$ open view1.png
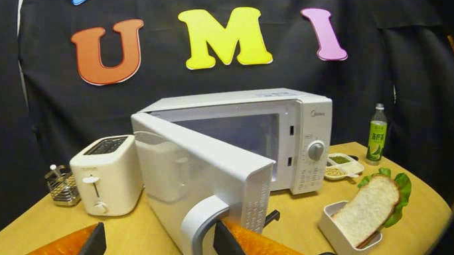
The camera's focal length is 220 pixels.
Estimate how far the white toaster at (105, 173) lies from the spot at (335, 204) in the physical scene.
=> 48.3 cm.
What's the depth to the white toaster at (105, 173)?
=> 36.5 cm.
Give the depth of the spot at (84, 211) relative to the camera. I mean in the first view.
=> 39.4 cm.
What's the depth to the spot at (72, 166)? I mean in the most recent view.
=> 34.9 cm.
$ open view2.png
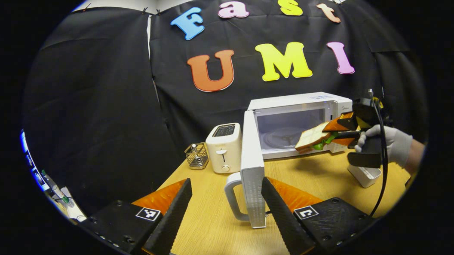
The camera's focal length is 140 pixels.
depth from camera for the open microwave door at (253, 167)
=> 15.1 cm.
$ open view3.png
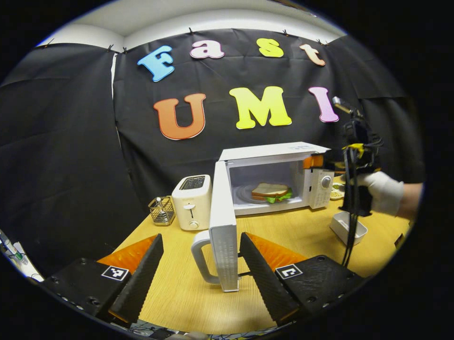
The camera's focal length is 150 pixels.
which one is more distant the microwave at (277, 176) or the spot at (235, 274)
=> The microwave at (277, 176).
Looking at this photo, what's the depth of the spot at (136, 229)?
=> 47.6 cm.
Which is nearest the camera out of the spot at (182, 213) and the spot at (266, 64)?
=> The spot at (182, 213).
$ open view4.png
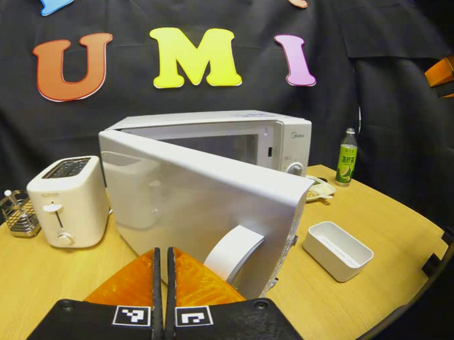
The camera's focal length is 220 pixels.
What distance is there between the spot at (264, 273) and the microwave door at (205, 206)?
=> 7.6 cm.
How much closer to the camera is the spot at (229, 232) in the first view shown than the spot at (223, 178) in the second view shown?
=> 36.3 cm.
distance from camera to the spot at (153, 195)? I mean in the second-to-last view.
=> 85.8 cm.
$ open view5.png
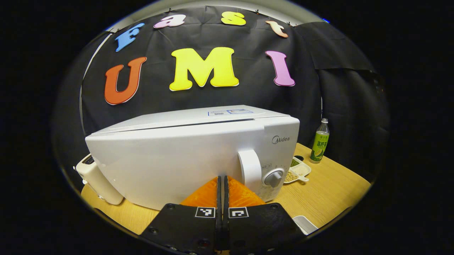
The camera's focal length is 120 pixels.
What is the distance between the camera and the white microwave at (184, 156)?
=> 12.8 cm.
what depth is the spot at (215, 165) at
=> 13.9 cm.
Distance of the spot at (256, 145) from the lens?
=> 14.2 cm.
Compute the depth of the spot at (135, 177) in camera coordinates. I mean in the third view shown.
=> 80.2 cm.
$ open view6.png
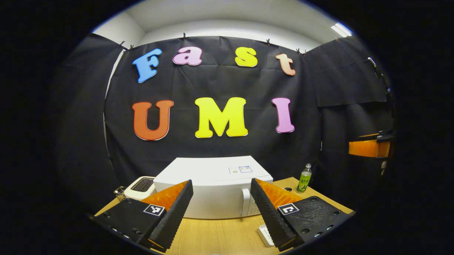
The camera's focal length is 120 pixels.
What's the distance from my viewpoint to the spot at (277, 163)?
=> 79.2 cm.
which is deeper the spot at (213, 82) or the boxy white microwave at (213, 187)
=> The spot at (213, 82).
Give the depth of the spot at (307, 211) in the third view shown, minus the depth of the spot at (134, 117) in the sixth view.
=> -10.7 cm.
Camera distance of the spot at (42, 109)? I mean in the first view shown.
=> 62.8 cm.
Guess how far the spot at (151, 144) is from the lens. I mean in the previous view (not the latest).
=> 11.6 cm.
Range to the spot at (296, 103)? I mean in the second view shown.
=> 43.4 cm.
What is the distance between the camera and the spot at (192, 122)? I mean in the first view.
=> 44.3 cm.
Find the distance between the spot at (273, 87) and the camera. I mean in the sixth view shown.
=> 82.9 cm.
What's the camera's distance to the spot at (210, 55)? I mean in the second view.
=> 77.5 cm.
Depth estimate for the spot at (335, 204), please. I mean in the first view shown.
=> 37.8 cm.
